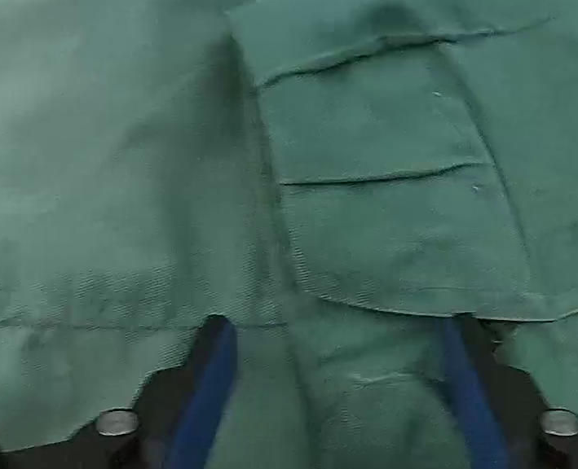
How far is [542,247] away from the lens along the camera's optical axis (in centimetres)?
11.2

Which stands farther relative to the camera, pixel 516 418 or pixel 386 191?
pixel 386 191

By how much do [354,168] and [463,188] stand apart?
28 millimetres

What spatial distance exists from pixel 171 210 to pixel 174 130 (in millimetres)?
22

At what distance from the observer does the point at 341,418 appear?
0.355ft

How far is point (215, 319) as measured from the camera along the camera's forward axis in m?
0.109

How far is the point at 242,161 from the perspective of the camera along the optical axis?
0.125 m

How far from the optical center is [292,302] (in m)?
0.116

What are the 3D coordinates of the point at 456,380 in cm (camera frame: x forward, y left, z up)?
(9.8, -3.4, -3.1)

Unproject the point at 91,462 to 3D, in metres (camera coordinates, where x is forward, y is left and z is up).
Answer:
(0.071, 0.032, -0.037)

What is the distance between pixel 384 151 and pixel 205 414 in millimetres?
74

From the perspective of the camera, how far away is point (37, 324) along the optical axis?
0.116 metres

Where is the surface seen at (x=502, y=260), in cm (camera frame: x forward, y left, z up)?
(11.3, -5.1, -0.7)

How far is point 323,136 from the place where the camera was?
4.85 inches

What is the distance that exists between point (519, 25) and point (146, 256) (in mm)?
121

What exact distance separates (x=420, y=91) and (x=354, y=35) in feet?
0.079

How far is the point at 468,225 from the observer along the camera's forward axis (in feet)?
0.379

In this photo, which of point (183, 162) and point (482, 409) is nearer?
point (482, 409)

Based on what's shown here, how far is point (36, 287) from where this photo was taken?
0.390 ft

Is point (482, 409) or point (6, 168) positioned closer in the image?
point (482, 409)

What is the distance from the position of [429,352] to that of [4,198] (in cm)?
11.9
